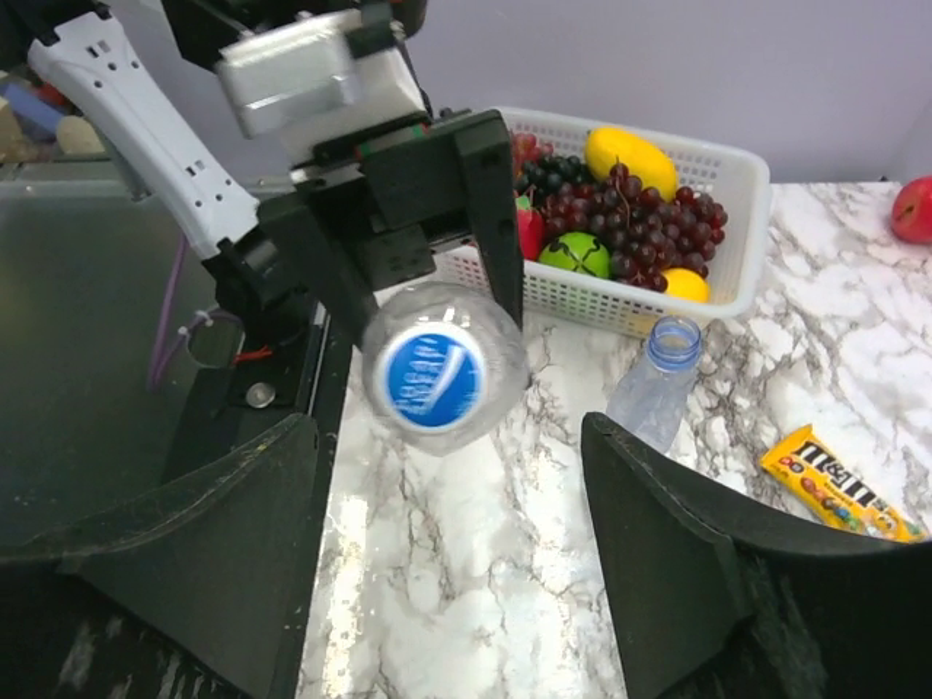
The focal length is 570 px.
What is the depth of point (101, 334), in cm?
64.7
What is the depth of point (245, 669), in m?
0.103
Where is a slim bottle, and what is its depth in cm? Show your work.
Position in the image: (648, 399)
Endpoints: (634, 366), (687, 392)
Size in pixels = √((687 − 634)² + (392 − 366)²) = 59 px
True size ≈ 3.9 cm
Depth = focal length × true size / size in pixels = 570 × 3.9 / 59 = 37.7 cm
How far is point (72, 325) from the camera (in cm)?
65.7
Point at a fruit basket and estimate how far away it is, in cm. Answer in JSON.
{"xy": [733, 175], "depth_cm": 64.8}
